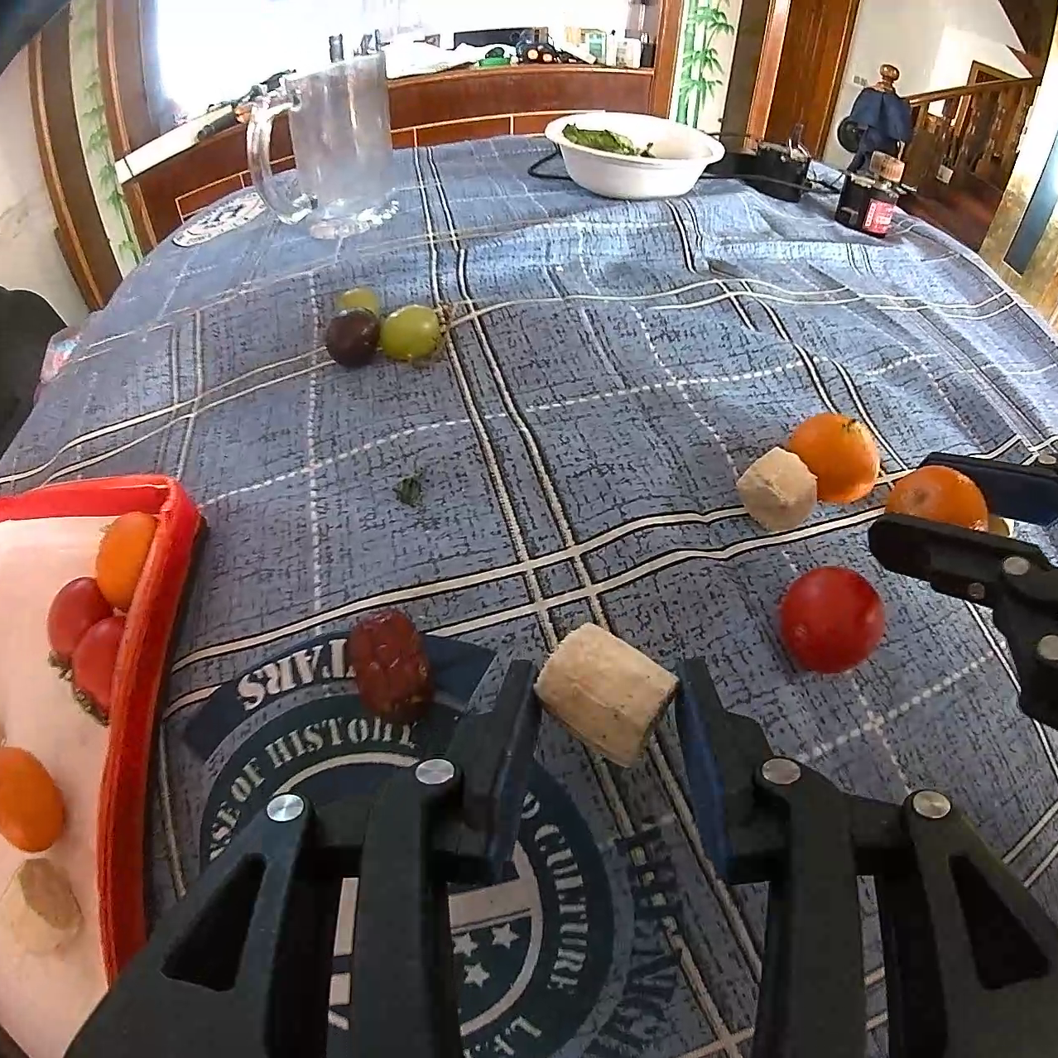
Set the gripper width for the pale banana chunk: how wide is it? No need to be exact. Roughly 1 inch.
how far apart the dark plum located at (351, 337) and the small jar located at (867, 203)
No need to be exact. Roughly 19 inches.
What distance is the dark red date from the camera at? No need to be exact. Roughly 5 inches.
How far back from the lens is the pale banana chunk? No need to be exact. Roughly 4 inches.
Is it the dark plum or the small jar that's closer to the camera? The dark plum.
